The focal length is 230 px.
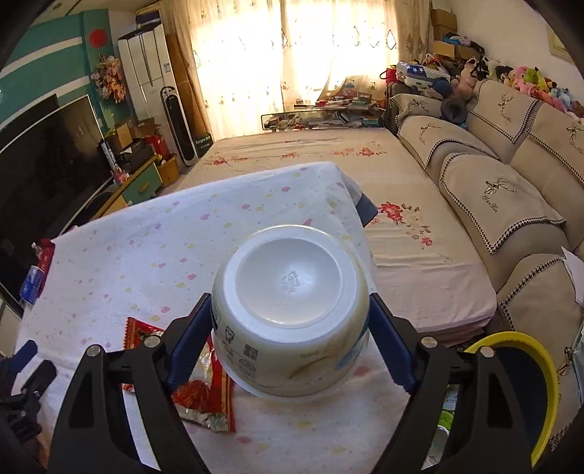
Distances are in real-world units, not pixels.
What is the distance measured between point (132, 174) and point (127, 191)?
0.520ft

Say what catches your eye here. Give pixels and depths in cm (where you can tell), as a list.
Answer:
- round white plastic instant-noodle bowl [292, 310]: 8.5 cm
- table [146, 248]: 22.8 cm
- yellow-rimmed bin [540, 365]

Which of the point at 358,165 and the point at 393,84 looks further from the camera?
the point at 393,84

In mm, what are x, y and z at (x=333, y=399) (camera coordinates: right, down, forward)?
(27, 101, 113)

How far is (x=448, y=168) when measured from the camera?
0.90 metres

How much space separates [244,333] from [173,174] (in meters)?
2.30

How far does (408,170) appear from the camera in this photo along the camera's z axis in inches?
49.84

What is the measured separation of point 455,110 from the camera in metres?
1.20

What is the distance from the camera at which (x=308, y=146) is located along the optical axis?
167.3 centimetres

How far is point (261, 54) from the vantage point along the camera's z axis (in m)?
1.80

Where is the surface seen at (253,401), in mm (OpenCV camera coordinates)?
(-23, 106, 116)

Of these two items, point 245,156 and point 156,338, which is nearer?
point 156,338

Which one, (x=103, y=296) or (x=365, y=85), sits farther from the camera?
(x=365, y=85)

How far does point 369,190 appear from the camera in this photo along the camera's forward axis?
1142 mm

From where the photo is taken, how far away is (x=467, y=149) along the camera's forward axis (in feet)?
2.96

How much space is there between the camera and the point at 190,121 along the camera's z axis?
2.08m

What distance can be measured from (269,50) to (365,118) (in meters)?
1.28

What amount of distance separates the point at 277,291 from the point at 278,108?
262.9 cm
